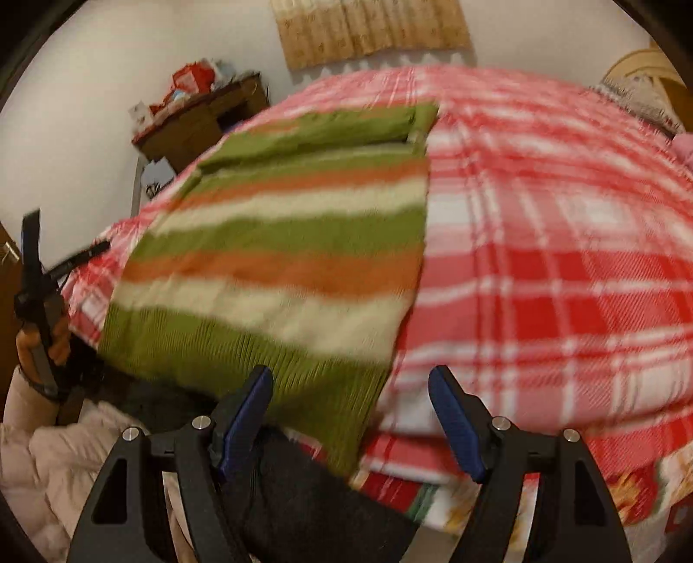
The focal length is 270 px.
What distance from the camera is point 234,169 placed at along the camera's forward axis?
0.374 meters

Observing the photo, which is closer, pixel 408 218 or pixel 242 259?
pixel 408 218

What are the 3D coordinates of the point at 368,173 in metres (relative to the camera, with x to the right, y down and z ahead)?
(0.021, -0.136, 0.267)

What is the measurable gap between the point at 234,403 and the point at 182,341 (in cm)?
17.7

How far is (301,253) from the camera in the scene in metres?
0.224

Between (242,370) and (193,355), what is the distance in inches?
2.43

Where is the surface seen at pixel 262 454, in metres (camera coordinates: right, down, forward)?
(-0.061, 0.109, 0.155)

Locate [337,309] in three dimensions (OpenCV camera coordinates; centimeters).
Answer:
(-0.9, 0.8, 18.4)

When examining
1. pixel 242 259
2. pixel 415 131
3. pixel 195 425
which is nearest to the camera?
pixel 195 425

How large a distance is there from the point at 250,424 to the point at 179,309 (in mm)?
210

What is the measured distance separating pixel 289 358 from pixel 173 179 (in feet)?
6.921

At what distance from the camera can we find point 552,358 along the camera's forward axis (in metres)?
0.120

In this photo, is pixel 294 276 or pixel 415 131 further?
pixel 415 131

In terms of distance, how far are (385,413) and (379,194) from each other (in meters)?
0.192

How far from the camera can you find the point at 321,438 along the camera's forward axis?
15.6 cm

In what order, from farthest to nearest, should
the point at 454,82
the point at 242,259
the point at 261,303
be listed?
the point at 454,82 → the point at 242,259 → the point at 261,303

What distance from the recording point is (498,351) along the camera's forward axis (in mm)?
136

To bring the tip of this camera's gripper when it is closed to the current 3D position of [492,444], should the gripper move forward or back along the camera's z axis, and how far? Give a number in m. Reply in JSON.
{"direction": "back", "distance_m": 0.063}

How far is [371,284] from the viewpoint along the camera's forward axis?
0.186 metres

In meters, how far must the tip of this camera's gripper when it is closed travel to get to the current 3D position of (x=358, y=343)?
0.040

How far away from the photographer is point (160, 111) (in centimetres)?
116.5

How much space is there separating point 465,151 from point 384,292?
0.218 m

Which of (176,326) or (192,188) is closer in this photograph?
(176,326)

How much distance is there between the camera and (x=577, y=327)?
0.122m

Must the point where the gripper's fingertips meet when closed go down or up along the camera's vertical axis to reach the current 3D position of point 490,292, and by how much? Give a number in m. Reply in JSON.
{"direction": "up", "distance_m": 0.040}

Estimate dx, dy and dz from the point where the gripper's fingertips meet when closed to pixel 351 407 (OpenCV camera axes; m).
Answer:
(0.000, 0.031, 0.025)

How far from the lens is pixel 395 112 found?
34.2cm
